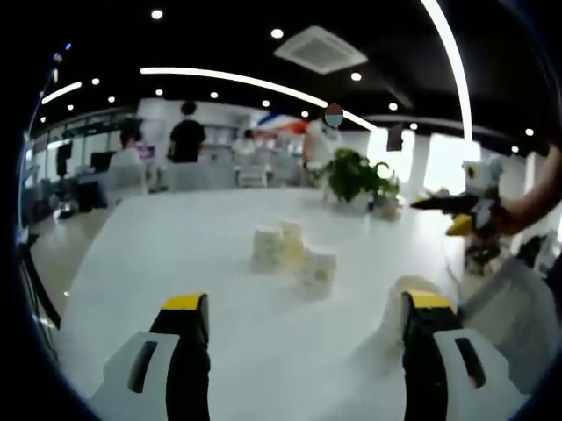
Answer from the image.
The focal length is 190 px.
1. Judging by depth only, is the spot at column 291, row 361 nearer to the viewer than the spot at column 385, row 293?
yes
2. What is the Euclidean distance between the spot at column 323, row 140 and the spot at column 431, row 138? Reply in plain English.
Best guess: 426.0 cm.
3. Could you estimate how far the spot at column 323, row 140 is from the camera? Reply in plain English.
Somewhere near 158.3 cm.
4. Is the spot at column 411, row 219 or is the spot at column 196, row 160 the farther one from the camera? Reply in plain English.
The spot at column 196, row 160 is the farther one.
